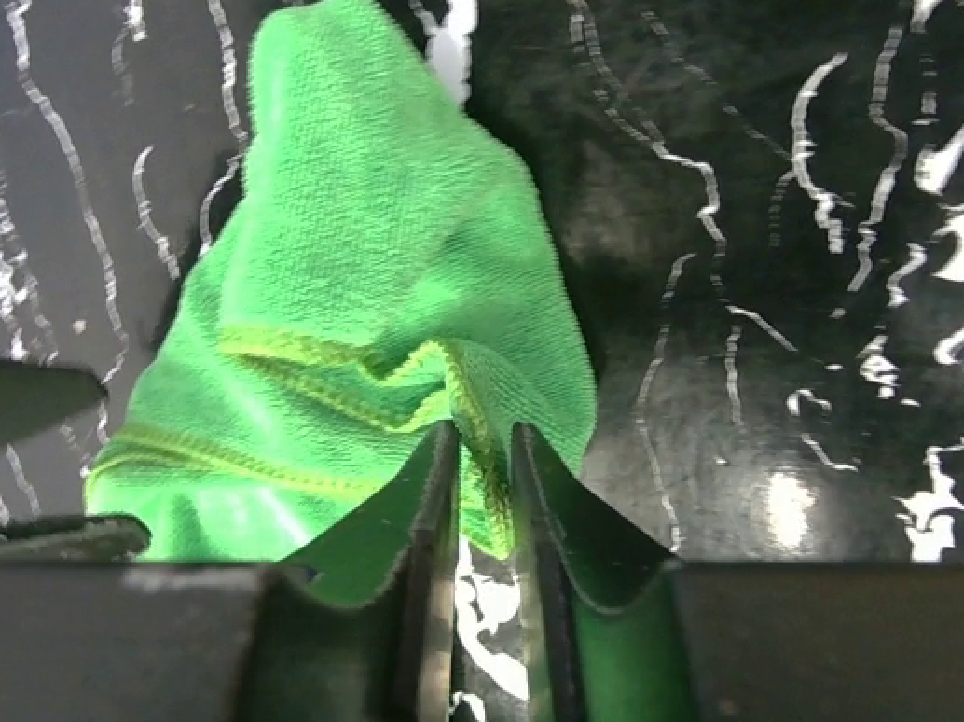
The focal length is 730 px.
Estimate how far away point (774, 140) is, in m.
0.158
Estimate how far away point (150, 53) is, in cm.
21.1
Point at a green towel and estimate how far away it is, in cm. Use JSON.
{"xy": [375, 299], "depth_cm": 16.2}
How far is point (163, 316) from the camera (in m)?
0.238
